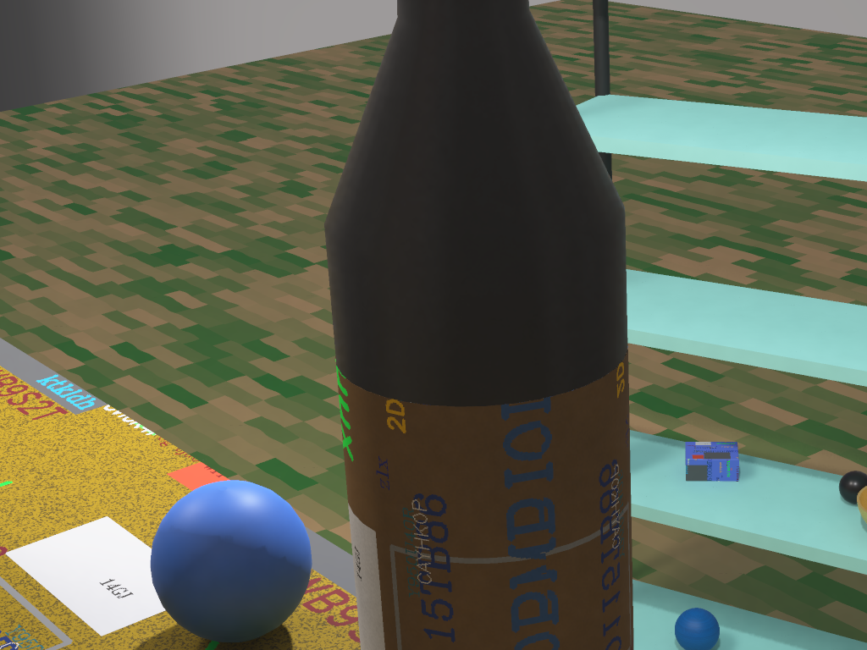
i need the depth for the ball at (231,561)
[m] 0.55 meters
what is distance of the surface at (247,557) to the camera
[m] 0.55 meters
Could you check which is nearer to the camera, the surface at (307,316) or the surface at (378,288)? the surface at (378,288)
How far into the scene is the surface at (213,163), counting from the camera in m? 4.59 meters
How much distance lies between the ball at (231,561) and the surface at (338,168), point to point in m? 3.95 meters
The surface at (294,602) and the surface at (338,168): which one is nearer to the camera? the surface at (294,602)
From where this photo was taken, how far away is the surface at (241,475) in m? 2.69 meters
